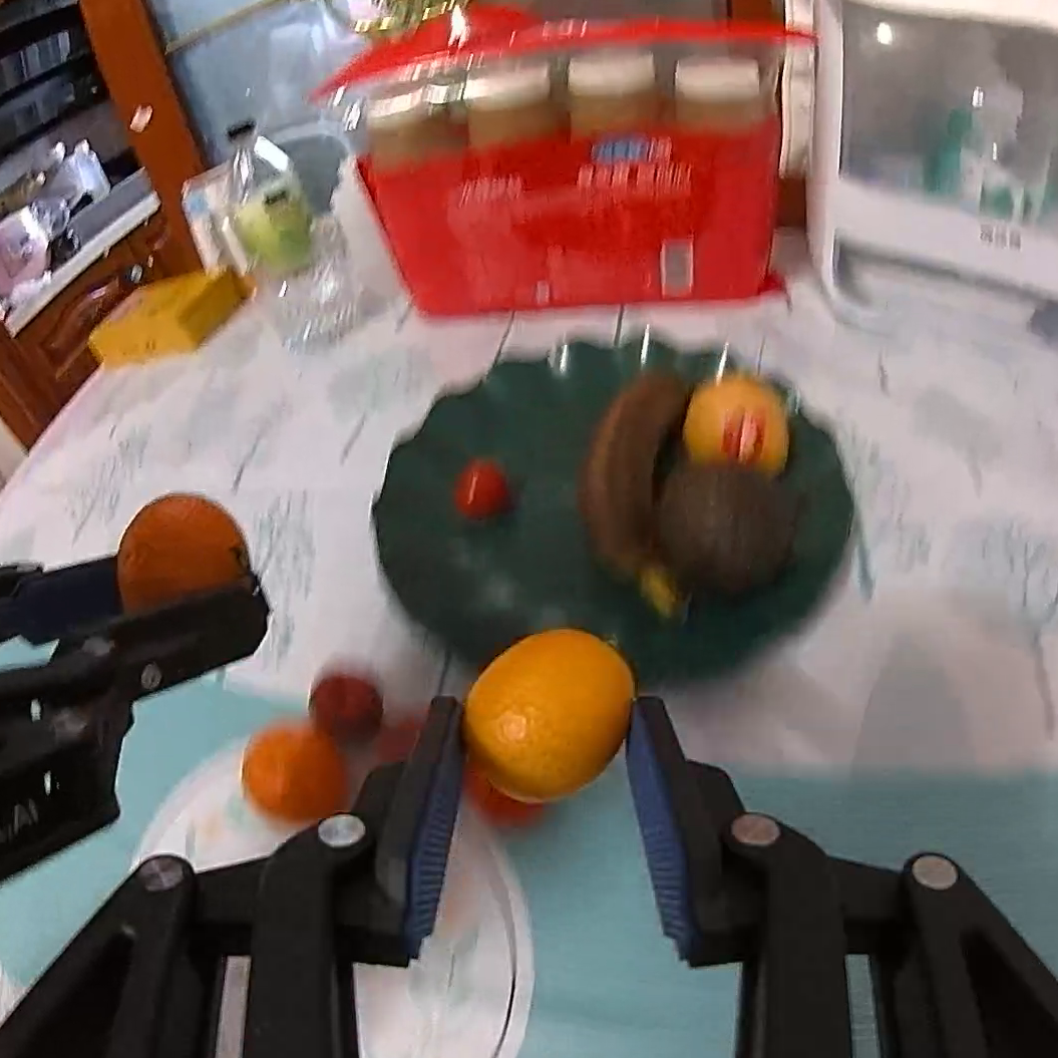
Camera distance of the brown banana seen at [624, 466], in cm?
Roughly 28.0 centimetres

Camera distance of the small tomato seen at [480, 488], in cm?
Roughly 30.6 centimetres

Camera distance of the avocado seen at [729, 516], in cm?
Roughly 23.4 centimetres

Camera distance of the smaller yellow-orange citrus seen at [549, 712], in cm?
Roughly 10.6 centimetres

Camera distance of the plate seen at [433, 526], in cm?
Roughly 31.4 centimetres

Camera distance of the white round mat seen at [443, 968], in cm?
Roughly 19.4 centimetres

